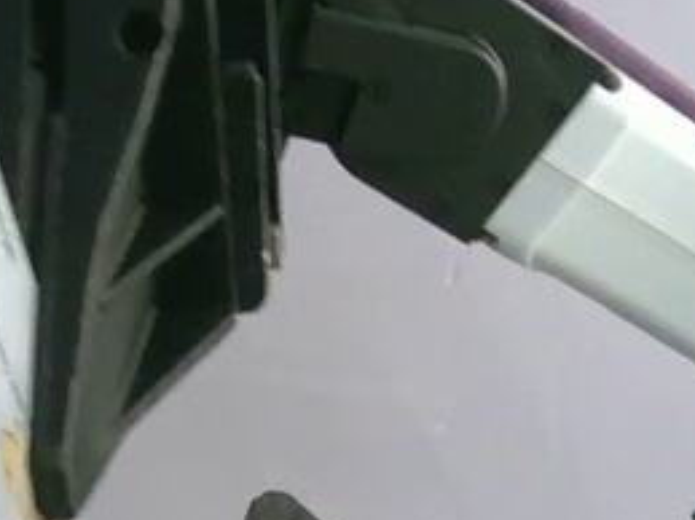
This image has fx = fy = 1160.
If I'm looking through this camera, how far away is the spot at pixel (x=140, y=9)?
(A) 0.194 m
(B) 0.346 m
A
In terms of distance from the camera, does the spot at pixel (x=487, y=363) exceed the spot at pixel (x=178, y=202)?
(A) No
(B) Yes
B
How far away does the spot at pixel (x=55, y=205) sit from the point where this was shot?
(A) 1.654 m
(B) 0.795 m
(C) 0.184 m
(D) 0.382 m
C
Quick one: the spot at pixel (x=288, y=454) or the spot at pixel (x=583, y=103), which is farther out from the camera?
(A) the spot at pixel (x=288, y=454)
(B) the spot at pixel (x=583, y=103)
A
